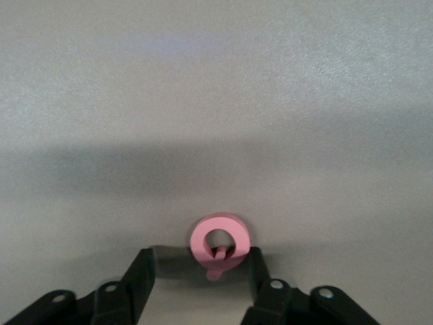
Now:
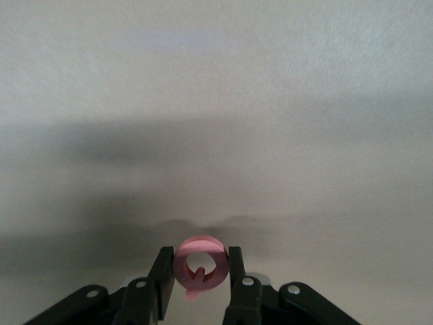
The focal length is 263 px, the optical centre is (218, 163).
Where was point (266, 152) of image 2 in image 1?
[293, 118]
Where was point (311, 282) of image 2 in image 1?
[356, 291]
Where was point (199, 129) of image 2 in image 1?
[207, 91]
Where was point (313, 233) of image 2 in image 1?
[357, 224]
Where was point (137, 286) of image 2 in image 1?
on the gripper
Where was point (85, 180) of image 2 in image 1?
[66, 162]
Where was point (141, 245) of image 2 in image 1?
[135, 245]
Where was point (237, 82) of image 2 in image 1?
[254, 28]
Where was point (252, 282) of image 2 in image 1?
on the gripper
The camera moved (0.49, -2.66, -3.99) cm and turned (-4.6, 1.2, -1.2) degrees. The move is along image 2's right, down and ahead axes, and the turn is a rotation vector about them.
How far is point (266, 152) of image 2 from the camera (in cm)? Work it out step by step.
In image 1: (293, 118)
Lens distortion: small
Corrected for the turn = (293, 118) rotated by (4.6, -1.2, 1.2) degrees = (289, 98)
Disparity in y = 98 − 152 = -54 px
Pixels from centre = 98 − 163 = -65 px
Depth = (focal length × move down − pixels from centre × move ahead) / disparity = (263 × (-2.66) − (-65) × (-3.99)) / (-54) = (-699.58 − 259.35) / (-54) = -958.93 / (-54) = 17.8 cm
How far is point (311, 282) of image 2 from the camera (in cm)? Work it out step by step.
In image 1: (356, 291)
Lens distortion: small
Corrected for the turn = (356, 291) rotated by (4.6, -1.2, 1.2) degrees = (342, 267)
Disparity in x = 342 − 311 = 31 px
Pixels from centre = 342 − 218 = 124 px
Depth = (focal length × move right − pixels from centre × move ahead) / disparity = (263 × 0.49 − 124 × (-3.99)) / 31 = (128.87 − (-494.76)) / 31 = 623.63 / 31 = 20.1 cm
